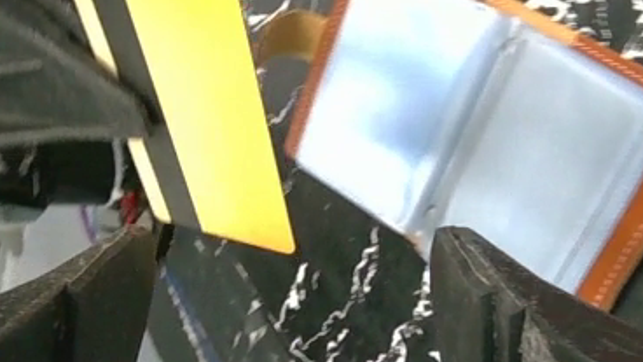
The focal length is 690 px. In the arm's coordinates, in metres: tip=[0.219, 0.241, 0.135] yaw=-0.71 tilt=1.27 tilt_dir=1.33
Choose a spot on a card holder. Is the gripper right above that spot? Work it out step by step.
Card holder: pixel (453, 109)
Where the gripper would land: (581, 243)
Gap right in the image ~ -0.047 m
Gap up in the image ~ 0.050 m
Image right, in the arm's axes = (cos(yaw), sin(yaw)) = (cos(-0.71), sin(-0.71)) = (0.758, -0.652)
Image up, in the arm's axes = (-sin(yaw), cos(yaw)) = (0.652, 0.758)
Move = gap right * image right + gap up * image up = -0.047 * (0.758, -0.652) + 0.050 * (0.652, 0.758) = (-0.003, 0.069) m
Target = tip + move = (0.219, 0.241) + (-0.003, 0.069) = (0.216, 0.310) m
Length of the move = sqrt((-0.003)**2 + 0.069**2) = 0.069 m
Lined up (within 0.02 m)? 0.069 >= 0.02, so no
